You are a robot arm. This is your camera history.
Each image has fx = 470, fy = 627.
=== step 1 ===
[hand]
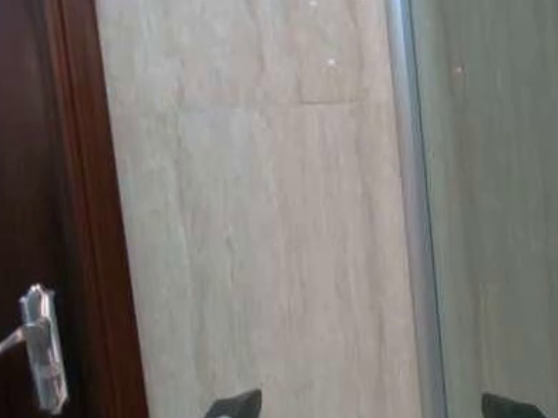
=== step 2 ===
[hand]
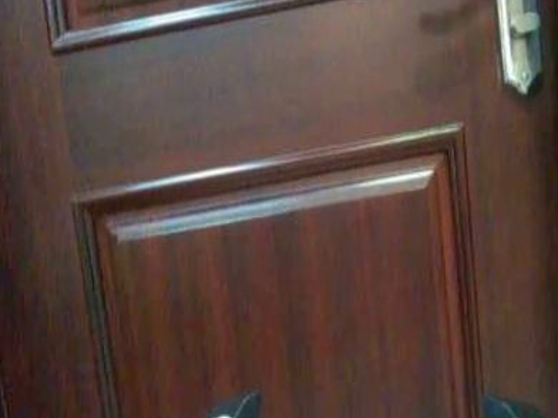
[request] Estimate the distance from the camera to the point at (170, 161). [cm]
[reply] Approximately 56.1 centimetres.
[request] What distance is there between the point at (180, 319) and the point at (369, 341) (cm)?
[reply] They're about 22.3 centimetres apart.
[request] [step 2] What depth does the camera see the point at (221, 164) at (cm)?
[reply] Somewhere near 55.2 centimetres.
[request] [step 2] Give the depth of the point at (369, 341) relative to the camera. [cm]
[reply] Roughly 52.7 centimetres from the viewpoint.
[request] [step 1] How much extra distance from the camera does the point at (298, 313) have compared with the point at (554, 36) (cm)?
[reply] Estimated 18.9 centimetres.
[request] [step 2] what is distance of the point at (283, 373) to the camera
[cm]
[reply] Looks like 54.5 centimetres.
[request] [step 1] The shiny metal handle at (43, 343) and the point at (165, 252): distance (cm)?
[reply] Looks like 21.1 centimetres.
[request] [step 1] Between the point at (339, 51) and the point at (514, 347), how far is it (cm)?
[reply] Somewhere around 49.7 centimetres.
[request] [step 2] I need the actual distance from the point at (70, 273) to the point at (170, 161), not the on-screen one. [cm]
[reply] About 15.5 centimetres apart.
